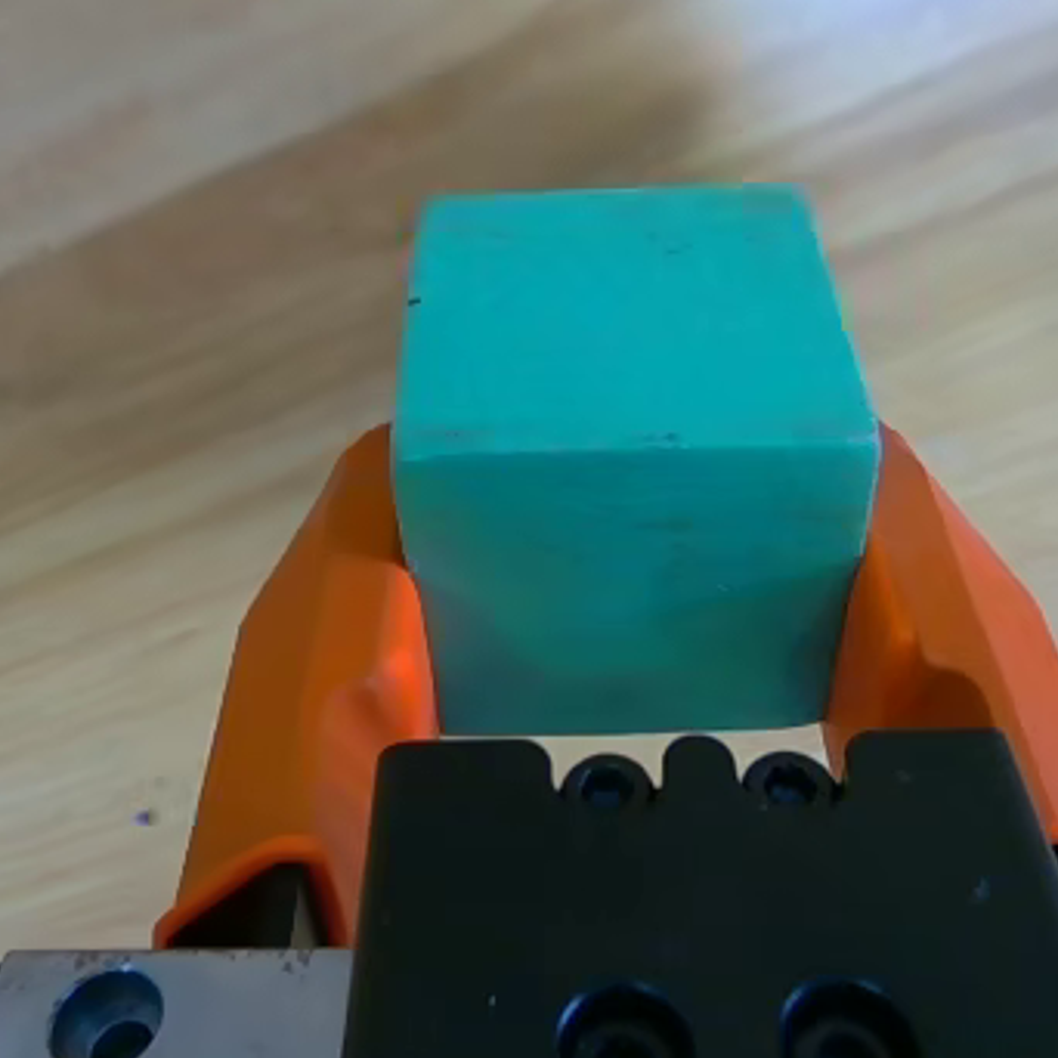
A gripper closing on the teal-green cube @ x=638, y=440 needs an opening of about 1.6 in.
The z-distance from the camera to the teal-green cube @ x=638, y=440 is 4.0 in.
